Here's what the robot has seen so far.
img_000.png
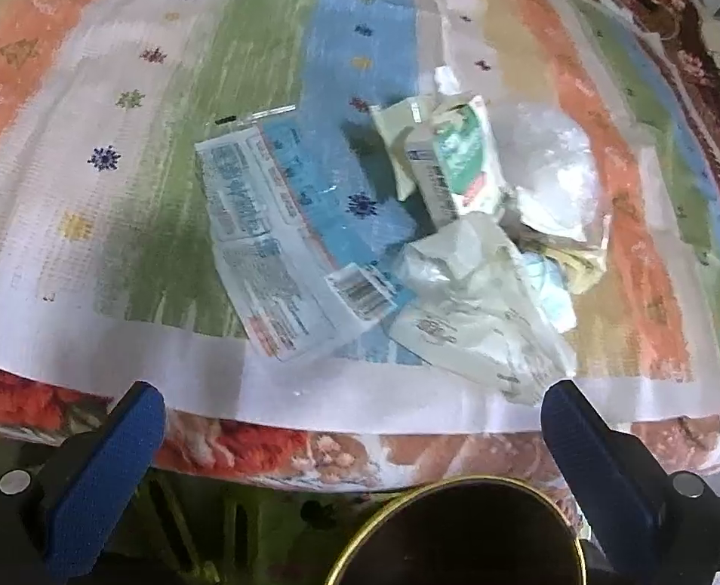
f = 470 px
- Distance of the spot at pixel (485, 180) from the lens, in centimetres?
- It's roughly 31.9 centimetres from the lens.
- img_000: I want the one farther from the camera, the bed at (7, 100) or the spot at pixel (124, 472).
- The bed at (7, 100) is the farther one.
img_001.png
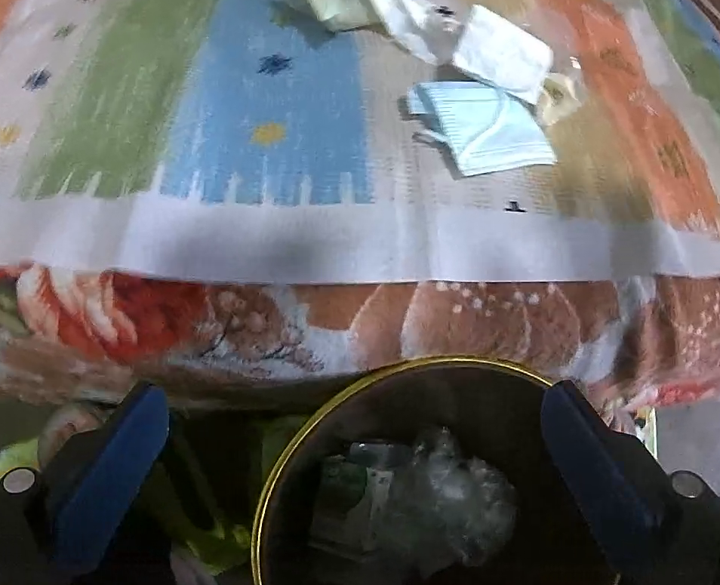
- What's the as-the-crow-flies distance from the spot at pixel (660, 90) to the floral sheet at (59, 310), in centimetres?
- They're about 54.7 centimetres apart.
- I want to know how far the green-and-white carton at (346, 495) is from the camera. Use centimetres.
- Its depth is about 43.0 centimetres.
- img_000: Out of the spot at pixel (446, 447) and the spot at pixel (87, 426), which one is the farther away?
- The spot at pixel (446, 447) is the farther one.
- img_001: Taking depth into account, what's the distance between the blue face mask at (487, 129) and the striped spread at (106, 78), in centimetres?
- Roughly 26.3 centimetres.
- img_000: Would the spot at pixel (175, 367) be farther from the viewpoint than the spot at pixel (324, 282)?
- No.
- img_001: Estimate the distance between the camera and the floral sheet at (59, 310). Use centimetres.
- Maybe 22.0 centimetres.
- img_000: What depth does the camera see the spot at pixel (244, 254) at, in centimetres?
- That's 28.8 centimetres.
